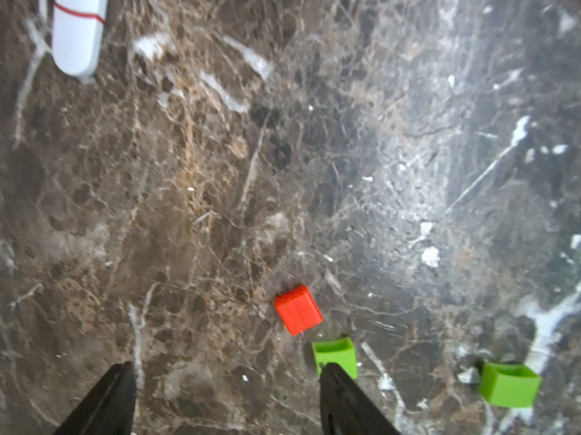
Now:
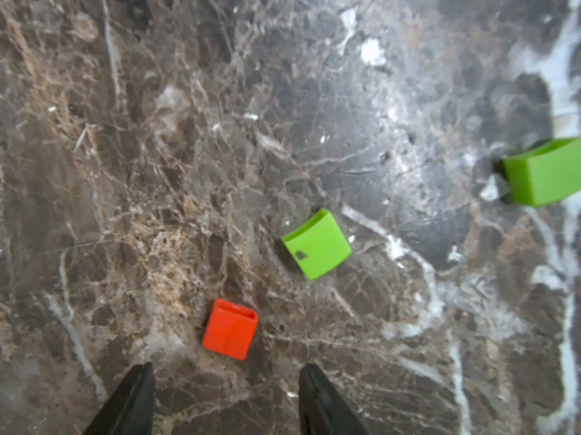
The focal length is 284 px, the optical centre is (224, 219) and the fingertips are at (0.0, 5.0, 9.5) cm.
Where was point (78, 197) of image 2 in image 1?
[182, 253]
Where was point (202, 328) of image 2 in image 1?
[230, 373]
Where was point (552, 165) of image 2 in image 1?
[512, 385]
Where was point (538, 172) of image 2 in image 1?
[501, 385]
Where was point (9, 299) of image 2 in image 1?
[101, 296]
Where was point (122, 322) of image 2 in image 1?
[176, 346]
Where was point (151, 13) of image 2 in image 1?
[291, 160]
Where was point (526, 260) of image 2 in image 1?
[467, 428]
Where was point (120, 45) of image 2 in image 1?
[258, 170]
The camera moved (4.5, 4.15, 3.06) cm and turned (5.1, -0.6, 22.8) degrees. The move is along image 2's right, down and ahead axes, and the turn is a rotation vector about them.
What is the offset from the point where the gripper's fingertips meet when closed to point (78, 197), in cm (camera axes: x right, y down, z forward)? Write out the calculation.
Same point in image 1: (182, 253)
Lens distortion: small
Corrected for the turn = (182, 253) rotated by (-5.1, 0.6, -22.8) degrees = (206, 292)
Parallax in x = 206 - 78 = 128 px
Pixels from centre = 206 - 224 = -18 px
Depth = (focal length · move right - pixels from centre · move ahead) / parallax = (284 · 4.5 - (-18) · 3.06) / 128 = (1278 - (-55.08)) / 128 = 1333.08 / 128 = 10.4 cm
Right of the camera = (x - centre x) · depth / focal length = (78 - 224) · 10.4 / 284 = -5.3 cm
Down from the camera = (y - centre y) · depth / focal length = (197 - 219) · 10.4 / 284 = -0.8 cm
Offset = (right, down, depth) - fingertips = (-5.3, -0.8, 10.4) - (0.0, 5.0, 9.5) = (-5.3, -5.8, 0.9) cm
Between the fingers? no
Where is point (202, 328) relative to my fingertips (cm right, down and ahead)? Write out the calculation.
Same point in image 1: (230, 373)
Lens distortion: small
Corrected for the turn = (230, 373) rotated by (-5.1, 0.6, -22.8) degrees = (301, 391)
Parallax in x = 301 - 202 = 99 px
Pixels from centre = 301 - 224 = 77 px
Depth = (focal length · move right - pixels from centre · move ahead) / parallax = (284 · 4.5 - 77 · 3.06) / 99 = (1278 - 235.62) / 99 = 1042.38 / 99 = 10.5 cm
Right of the camera ≈ -0.8 cm
Down from the camera ≈ 3.8 cm
Offset = (right, down, depth) - fingertips = (-0.8, 3.8, 10.5) - (0.0, 5.0, 9.5) = (-0.8, -1.2, 1.0) cm
Between the fingers? maybe
